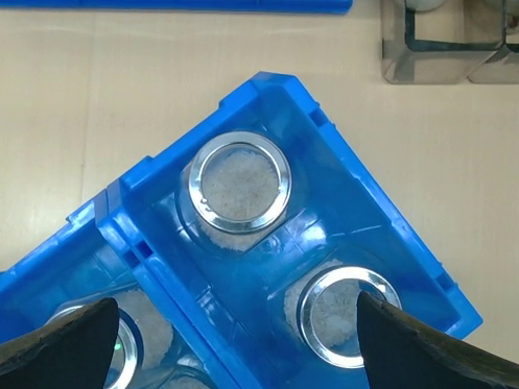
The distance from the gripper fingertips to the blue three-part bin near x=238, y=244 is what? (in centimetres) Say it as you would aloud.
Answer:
sixteen centimetres
